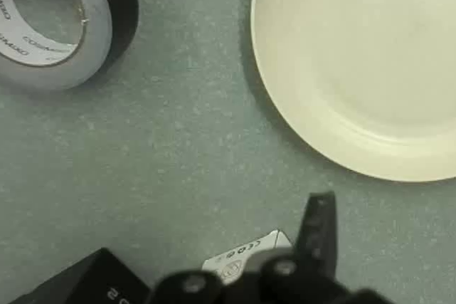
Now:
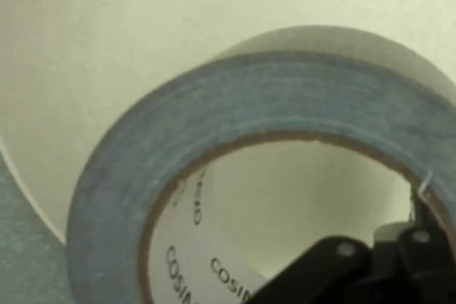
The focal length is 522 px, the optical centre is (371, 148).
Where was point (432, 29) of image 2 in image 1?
out of view
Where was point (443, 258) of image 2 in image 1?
on the gripper
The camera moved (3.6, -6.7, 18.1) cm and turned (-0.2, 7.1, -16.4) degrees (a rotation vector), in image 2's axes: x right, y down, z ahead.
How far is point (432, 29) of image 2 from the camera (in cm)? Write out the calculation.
Same point in image 1: out of view, so can't triangulate
Estimated depth ≈ 21.5 cm
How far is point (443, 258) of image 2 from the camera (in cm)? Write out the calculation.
Same point in image 1: it moves with the camera, so can't triangulate
Estimated depth ≈ 11.8 cm
